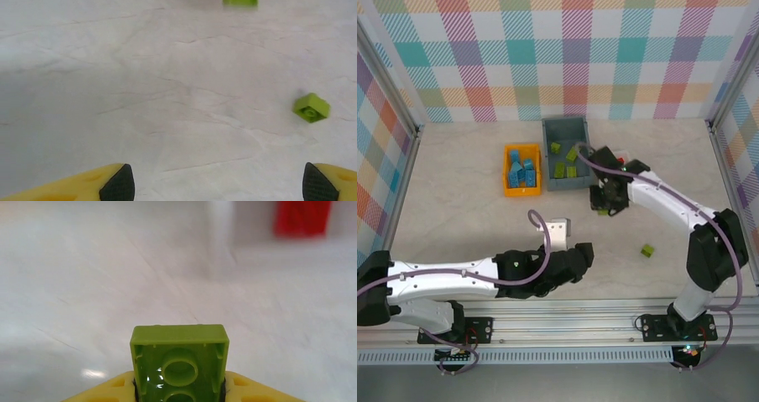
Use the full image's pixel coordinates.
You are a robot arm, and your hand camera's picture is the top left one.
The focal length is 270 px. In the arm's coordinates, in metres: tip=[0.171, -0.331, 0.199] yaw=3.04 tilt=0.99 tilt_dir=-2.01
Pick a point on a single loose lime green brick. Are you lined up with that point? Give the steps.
Single loose lime green brick: at (311, 107)
Going straight down, the gripper lands at: (125, 196)
Gap right in the picture ≈ 0.198 m
Gap up in the picture ≈ 0.100 m
Picture right, in the arm's axes = (cos(yaw), sin(yaw)) = (cos(3.04), sin(3.04)) = (-0.995, 0.101)
Picture up, in the arm's axes = (-sin(yaw), cos(yaw)) = (-0.101, -0.995)
Move = gap right × picture right + gap up × picture up = 0.198 × (-0.995, 0.101) + 0.100 × (-0.101, -0.995) = (-0.207, -0.080) m
Goal = tip + move = (0.171, -0.331) + (-0.207, -0.080) = (-0.036, -0.411) m
Length of the move = √((-0.207)² + (-0.080)²) = 0.222 m
Lined up (within 0.02 m)? 0.222 ≥ 0.02, so no
